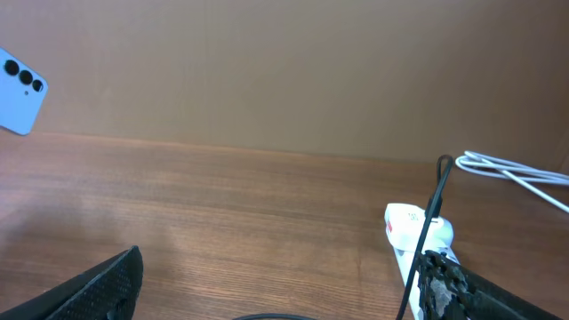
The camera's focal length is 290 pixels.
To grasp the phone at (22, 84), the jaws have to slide left.
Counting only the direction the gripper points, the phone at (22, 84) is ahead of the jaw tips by 22.2 centimeters.
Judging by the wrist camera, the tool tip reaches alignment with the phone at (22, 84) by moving up.
